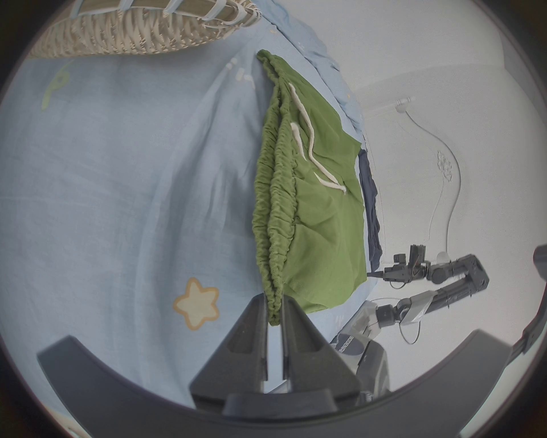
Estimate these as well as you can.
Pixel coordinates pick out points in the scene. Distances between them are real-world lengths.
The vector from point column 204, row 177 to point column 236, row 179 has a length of three centimetres.
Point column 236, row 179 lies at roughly thirteen centimetres from the camera.
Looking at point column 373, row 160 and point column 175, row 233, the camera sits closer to point column 175, row 233.
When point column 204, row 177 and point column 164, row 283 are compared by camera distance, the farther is point column 204, row 177.
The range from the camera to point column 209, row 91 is eleven centimetres.
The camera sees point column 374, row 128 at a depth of ninety-eight centimetres.
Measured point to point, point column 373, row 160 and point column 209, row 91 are one hundred twenty-four centimetres apart.
